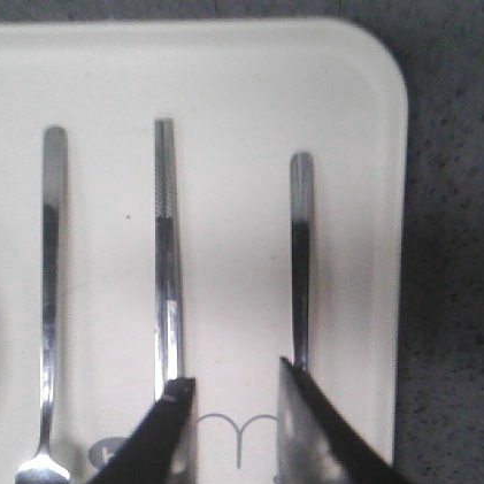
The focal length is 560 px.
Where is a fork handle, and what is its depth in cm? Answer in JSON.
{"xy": [55, 138], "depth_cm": 24.4}
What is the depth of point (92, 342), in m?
0.247
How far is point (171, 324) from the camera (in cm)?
24.3
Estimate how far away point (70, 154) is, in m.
0.245
